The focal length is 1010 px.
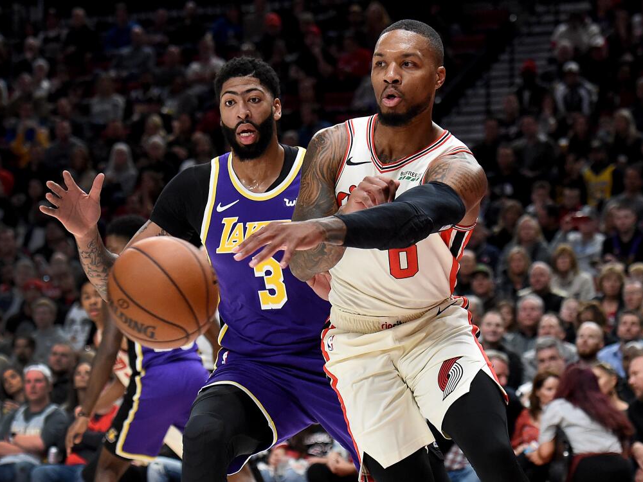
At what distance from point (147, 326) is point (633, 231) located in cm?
672

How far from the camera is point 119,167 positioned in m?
13.2

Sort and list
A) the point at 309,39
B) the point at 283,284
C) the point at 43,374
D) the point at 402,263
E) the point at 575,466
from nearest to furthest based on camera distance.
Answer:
1. the point at 402,263
2. the point at 283,284
3. the point at 575,466
4. the point at 43,374
5. the point at 309,39

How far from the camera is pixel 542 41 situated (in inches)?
568

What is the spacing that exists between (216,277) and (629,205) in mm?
6722

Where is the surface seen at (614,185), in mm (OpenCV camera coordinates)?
(3079, -585, 10671)

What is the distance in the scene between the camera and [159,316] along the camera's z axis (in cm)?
401

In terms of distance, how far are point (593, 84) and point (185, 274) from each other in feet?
30.7

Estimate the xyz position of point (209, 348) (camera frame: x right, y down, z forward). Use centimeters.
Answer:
(-84, 80, 752)

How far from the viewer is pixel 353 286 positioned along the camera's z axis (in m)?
3.92

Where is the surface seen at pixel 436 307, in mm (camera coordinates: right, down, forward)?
(439, 255, 3876)

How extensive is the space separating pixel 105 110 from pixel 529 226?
7.48m

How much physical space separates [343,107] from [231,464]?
979 cm

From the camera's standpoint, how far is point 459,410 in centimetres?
355

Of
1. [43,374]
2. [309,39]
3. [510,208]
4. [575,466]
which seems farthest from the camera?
[309,39]

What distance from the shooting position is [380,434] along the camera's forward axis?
380 centimetres

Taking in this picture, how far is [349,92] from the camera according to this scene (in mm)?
13757

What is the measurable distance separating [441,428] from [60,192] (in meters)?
1.98

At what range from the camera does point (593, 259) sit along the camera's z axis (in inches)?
386

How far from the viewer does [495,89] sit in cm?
1415

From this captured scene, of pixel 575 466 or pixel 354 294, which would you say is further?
pixel 575 466

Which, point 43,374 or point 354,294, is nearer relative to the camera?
point 354,294

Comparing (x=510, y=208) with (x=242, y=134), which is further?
(x=510, y=208)
